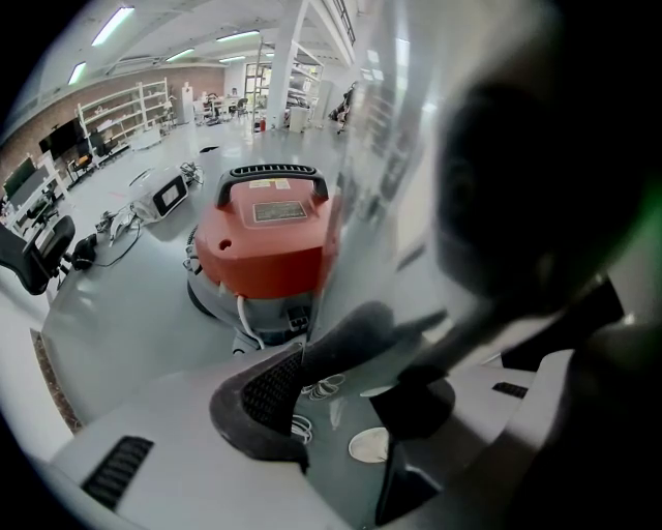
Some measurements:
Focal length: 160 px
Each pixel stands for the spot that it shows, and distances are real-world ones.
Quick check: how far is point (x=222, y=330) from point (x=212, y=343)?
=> ~2.1 in
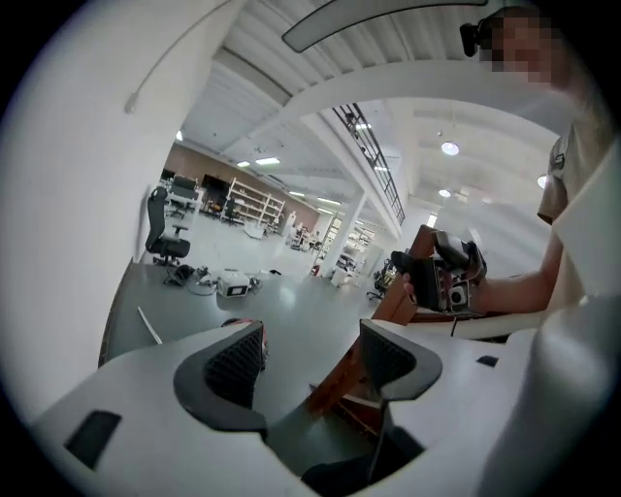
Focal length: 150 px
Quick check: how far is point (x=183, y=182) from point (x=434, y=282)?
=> ~201.6 in
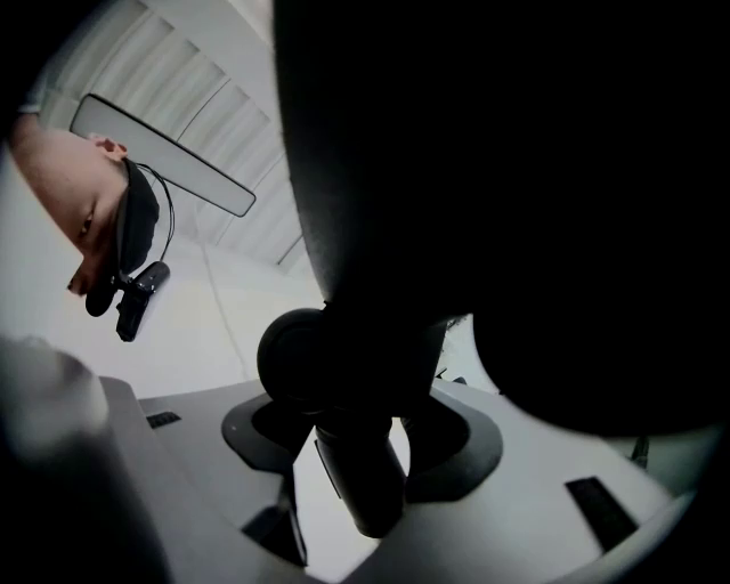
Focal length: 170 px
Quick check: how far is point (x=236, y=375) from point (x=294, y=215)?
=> ~62.9 in
